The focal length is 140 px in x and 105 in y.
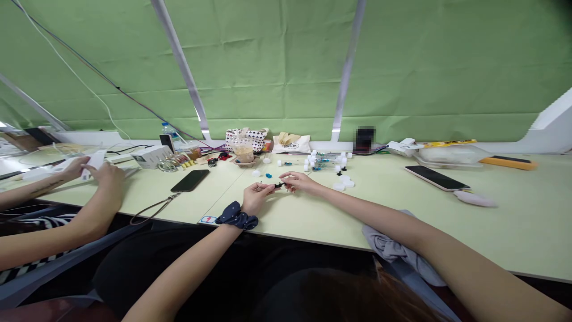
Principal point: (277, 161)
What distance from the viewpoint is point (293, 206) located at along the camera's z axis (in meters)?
0.395

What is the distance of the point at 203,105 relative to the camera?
30.97 inches

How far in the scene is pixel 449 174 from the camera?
1.785 ft

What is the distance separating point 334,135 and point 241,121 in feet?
1.667

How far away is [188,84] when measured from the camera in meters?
0.755

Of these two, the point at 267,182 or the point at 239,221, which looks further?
the point at 267,182

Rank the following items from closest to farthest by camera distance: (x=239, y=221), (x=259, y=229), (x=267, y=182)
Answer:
(x=239, y=221), (x=259, y=229), (x=267, y=182)

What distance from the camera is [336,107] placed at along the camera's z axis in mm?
662

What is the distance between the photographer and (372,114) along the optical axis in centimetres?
63.5

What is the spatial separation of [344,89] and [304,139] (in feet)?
1.068

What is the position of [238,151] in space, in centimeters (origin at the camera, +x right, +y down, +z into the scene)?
(-16.5, -5.5, 59.4)

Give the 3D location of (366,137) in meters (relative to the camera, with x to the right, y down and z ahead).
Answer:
(0.420, -0.155, 0.677)

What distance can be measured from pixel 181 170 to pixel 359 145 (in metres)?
0.867

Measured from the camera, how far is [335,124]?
2.323 feet

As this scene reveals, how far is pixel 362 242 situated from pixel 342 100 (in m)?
0.707

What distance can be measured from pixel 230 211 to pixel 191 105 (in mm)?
807

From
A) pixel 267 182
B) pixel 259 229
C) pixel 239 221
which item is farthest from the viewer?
pixel 267 182

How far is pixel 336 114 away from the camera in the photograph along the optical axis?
68.1 centimetres

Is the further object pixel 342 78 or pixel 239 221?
pixel 342 78

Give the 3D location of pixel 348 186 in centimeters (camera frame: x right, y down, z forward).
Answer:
(23.5, 11.1, 47.5)

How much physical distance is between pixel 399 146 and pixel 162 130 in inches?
48.76

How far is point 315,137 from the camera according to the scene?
745mm
